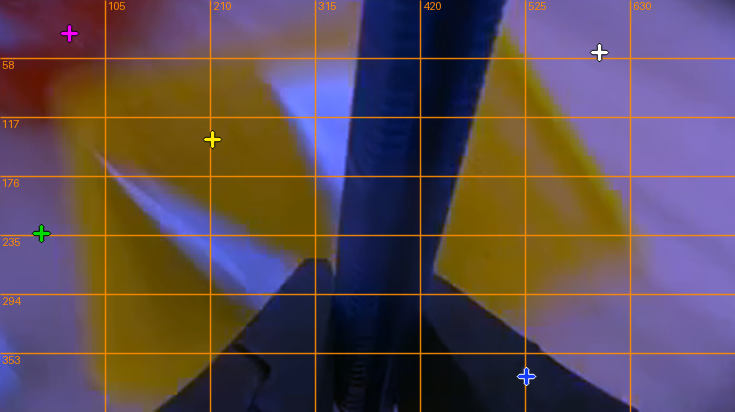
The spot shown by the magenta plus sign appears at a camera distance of 277 mm.
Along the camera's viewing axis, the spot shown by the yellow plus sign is 259 mm out.
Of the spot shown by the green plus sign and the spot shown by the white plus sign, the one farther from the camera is the spot shown by the white plus sign.
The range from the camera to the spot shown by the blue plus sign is 71 mm.
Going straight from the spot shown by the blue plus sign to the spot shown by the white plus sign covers 270 mm.
